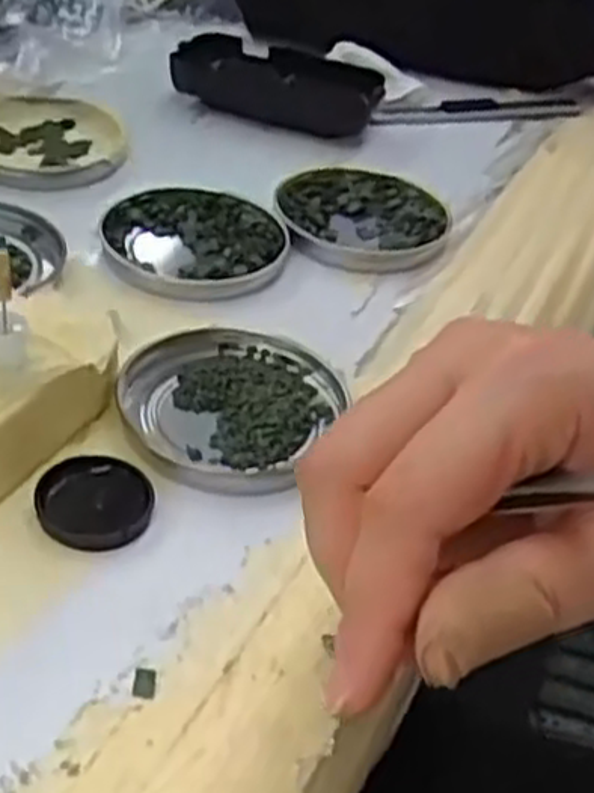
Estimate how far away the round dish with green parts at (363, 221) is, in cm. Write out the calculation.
Endpoints: (274, 201), (450, 233)
True size ≈ 8.0 cm
Apparent size = √((450 - 274)² + (233 - 201)²) = 179 px
Focal length ≈ 1070 px
Distance from the camera = focal length · true size / apparent size = 1070 · 8.0 / 179 = 47.8 cm
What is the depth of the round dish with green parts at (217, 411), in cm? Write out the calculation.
Endpoints: (116, 403), (349, 403)
True size ≈ 8.1 cm
Apparent size = 349 - 116 = 233 px
Distance from the camera = focal length · true size / apparent size = 1070 · 8.1 / 233 = 37.2 cm
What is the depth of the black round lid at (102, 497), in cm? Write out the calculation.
Endpoints: (33, 503), (154, 503)
True size ≈ 3.7 cm
Apparent size = 154 - 33 = 121 px
Distance from the camera = focal length · true size / apparent size = 1070 · 3.7 / 121 = 32.7 cm
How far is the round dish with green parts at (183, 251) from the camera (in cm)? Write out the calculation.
Endpoints: (99, 236), (289, 252)
True size ≈ 8.0 cm
Apparent size = √((289 - 99)² + (252 - 236)²) = 191 px
Distance from the camera = focal length · true size / apparent size = 1070 · 8.0 / 191 = 44.8 cm
